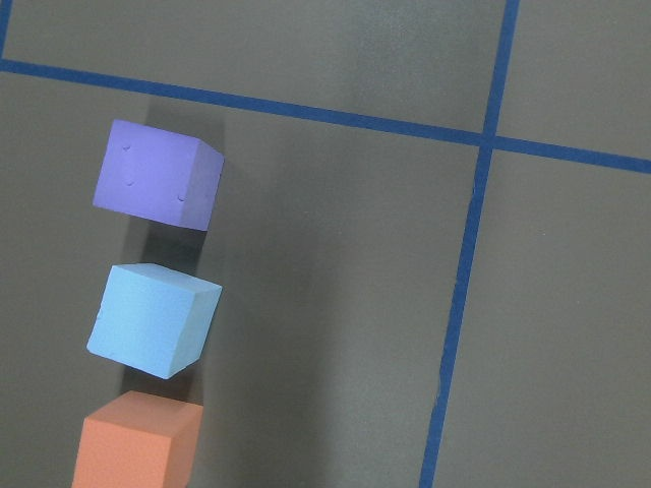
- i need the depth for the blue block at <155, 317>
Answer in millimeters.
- It's roughly 306 millimeters from the lens.
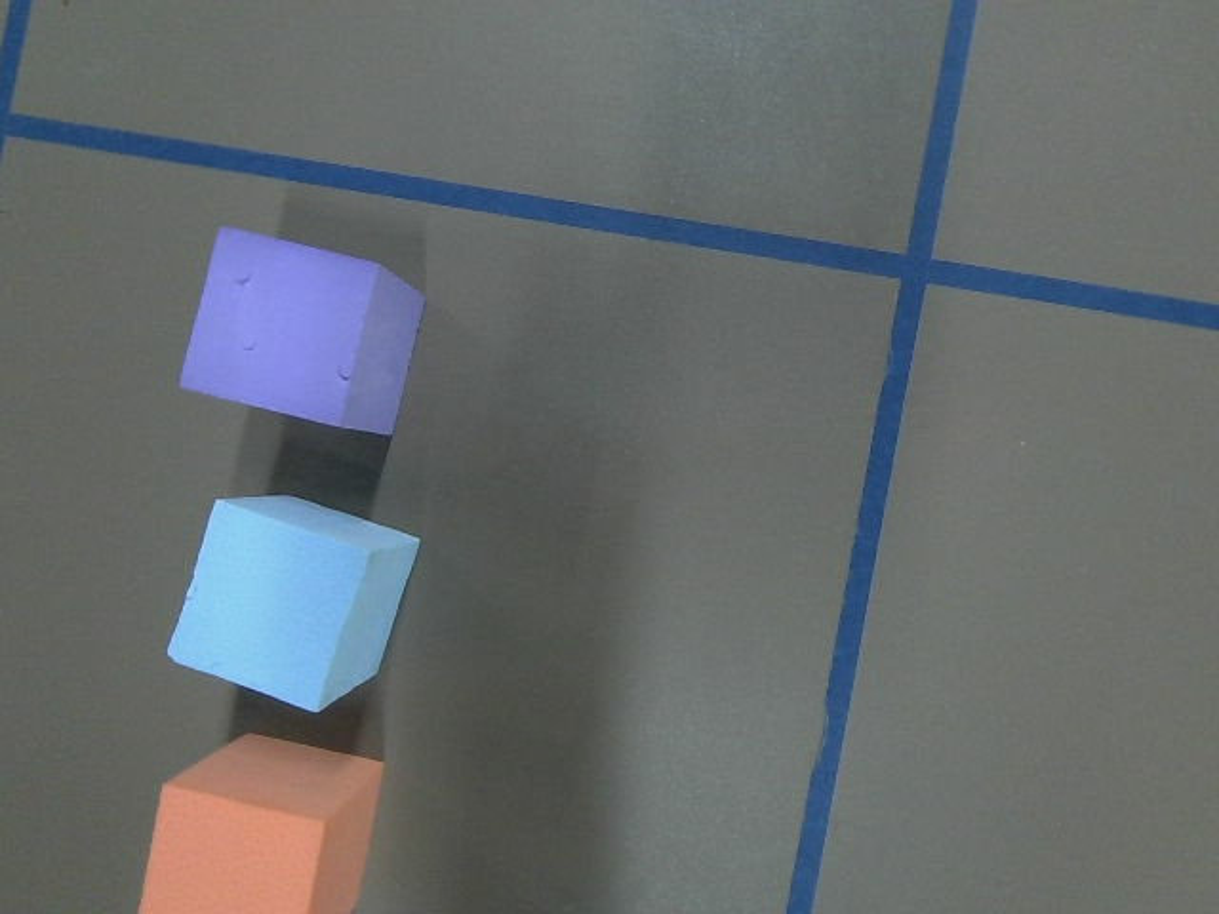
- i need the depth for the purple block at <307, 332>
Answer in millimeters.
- It's roughly 313 millimeters from the lens.
